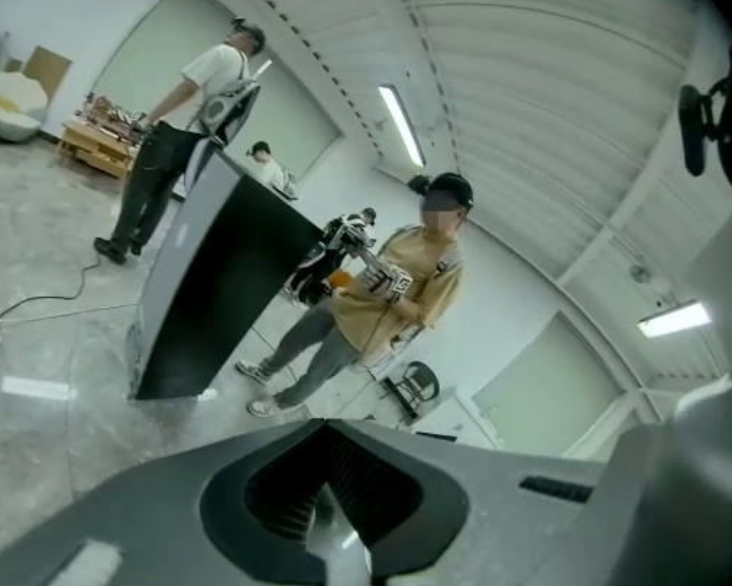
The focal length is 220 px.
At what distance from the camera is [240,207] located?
502mm

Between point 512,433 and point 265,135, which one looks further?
point 265,135

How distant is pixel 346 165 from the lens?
4224 millimetres

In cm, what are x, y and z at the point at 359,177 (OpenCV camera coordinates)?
(-8.6, -257.2, 460.8)

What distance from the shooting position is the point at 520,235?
303.7cm

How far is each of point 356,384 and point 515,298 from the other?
2592 mm

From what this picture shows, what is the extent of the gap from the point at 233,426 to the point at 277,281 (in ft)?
2.95

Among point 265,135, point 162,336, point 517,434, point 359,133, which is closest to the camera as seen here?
point 162,336

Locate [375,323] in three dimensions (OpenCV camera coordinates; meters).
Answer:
(0.048, 0.150, 1.080)

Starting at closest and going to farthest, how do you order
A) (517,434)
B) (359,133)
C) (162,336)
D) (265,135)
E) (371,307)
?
1. (162,336)
2. (371,307)
3. (517,434)
4. (265,135)
5. (359,133)

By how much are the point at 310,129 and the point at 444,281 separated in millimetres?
4021

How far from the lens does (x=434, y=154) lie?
3095 mm

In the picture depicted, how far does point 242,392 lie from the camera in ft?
3.85

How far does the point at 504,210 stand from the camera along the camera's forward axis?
2917mm

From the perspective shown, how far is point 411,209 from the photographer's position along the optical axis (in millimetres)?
4077

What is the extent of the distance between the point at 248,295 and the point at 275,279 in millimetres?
117

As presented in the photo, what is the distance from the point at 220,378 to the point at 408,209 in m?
4.06

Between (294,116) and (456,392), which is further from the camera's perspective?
(294,116)

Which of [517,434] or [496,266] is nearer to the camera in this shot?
[517,434]

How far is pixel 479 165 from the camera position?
2.58 meters

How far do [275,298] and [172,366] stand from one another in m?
2.08

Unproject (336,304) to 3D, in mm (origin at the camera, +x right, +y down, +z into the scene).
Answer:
(-157, 61, 1155)

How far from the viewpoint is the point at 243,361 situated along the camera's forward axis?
1.35 metres
